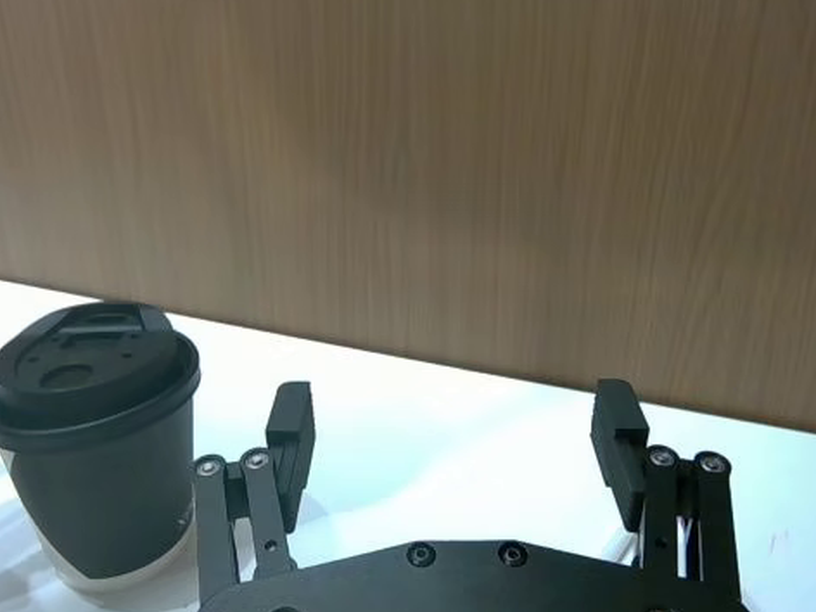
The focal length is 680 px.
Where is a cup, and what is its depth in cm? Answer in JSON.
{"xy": [89, 439], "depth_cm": 25.1}
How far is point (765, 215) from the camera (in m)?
0.373
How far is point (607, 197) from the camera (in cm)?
39.9
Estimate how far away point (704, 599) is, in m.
0.107
